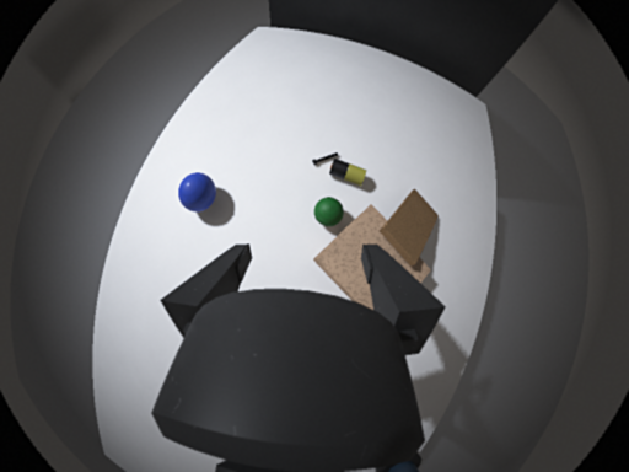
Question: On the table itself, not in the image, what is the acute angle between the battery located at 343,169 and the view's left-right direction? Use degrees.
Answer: 20 deg.

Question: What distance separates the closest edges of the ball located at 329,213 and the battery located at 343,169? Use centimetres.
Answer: 4 centimetres.

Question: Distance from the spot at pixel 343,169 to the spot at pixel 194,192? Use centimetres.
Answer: 20 centimetres.

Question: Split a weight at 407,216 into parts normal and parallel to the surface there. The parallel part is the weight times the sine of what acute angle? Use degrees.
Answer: 25 deg.

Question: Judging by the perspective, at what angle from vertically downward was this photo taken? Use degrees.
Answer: 11 deg.

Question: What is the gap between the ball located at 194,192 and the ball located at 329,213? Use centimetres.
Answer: 14 centimetres.

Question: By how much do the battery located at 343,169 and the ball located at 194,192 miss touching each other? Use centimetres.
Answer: 16 centimetres.

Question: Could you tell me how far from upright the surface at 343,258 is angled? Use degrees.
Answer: 90 deg.

